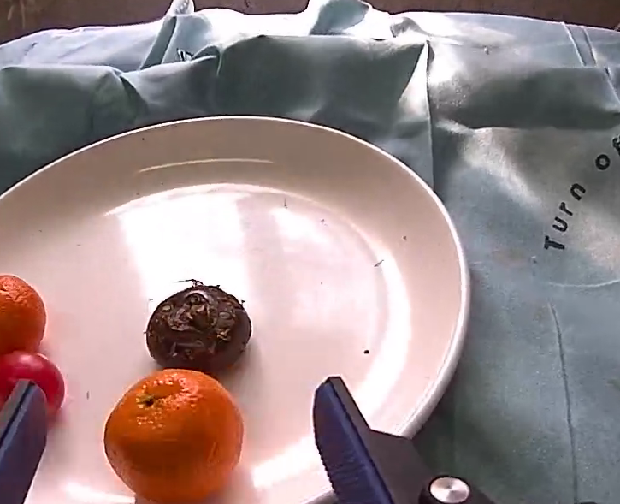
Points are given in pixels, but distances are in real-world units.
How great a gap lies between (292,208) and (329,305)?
0.235 feet

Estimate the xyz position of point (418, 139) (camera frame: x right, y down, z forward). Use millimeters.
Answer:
(67, -66, 308)

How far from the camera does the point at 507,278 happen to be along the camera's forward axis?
0.232 metres

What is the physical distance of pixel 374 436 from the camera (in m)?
0.096

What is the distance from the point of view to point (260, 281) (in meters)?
0.249

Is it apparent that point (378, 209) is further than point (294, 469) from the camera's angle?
Yes

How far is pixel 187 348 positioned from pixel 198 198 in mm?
121

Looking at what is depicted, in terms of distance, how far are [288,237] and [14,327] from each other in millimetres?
141

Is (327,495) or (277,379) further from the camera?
(277,379)

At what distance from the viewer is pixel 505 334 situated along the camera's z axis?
0.207 m

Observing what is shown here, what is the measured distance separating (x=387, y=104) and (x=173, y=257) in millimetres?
168

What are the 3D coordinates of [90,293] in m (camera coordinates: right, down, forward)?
(-0.109, 0.021, 0.245)

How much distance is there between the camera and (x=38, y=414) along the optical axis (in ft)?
0.326

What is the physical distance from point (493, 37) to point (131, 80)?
32.8 cm

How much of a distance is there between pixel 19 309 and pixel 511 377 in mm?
203

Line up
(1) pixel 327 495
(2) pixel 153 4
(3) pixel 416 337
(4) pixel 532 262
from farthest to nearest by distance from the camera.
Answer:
(2) pixel 153 4 > (4) pixel 532 262 > (3) pixel 416 337 > (1) pixel 327 495

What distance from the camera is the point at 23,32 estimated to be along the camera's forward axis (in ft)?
2.963

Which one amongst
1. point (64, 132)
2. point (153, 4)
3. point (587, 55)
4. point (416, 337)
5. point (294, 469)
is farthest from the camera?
point (153, 4)

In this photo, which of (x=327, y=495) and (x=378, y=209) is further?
(x=378, y=209)

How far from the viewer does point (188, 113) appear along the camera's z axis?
0.331 m

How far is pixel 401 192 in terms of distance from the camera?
262 millimetres

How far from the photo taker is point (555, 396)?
0.593 ft

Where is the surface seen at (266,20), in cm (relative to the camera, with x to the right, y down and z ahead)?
(-3.6, -23.6, 50.2)
